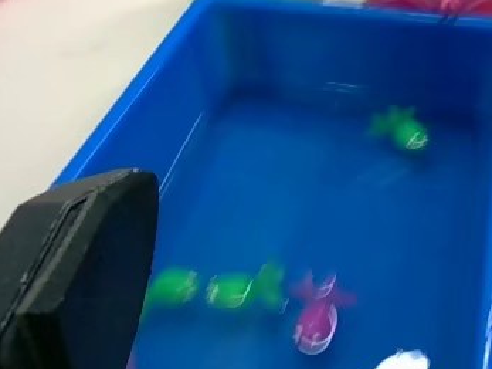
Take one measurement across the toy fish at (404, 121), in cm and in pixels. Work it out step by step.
Actual size ≈ 2.4 cm
Opposite edges: (393, 142), (412, 108)
Size in the image = sqrt((412 - 393)^2 + (142 - 108)^2) = 39 px
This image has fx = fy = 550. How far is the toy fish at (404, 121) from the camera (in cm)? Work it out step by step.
Depth = focal length * actual size / size in the image = 550 * 2.4 / 39 = 33.8 cm
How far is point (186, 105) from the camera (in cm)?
31.6
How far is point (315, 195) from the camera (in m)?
0.296
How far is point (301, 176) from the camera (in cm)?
30.7
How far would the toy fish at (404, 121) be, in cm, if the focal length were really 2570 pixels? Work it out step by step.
Depth = focal length * actual size / size in the image = 2570 * 2.4 / 39 = 158.2 cm
